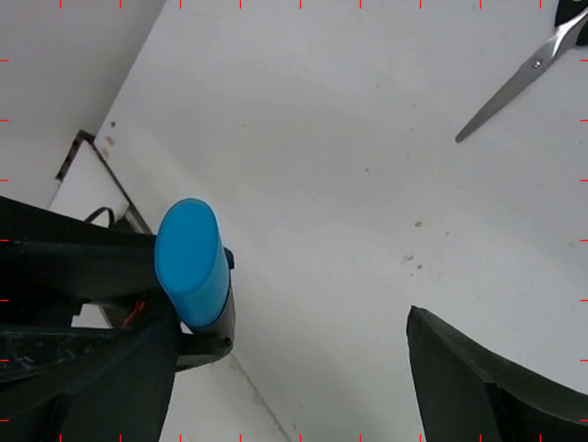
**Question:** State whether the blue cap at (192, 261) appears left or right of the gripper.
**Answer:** left

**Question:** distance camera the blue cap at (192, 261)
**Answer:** 119 millimetres

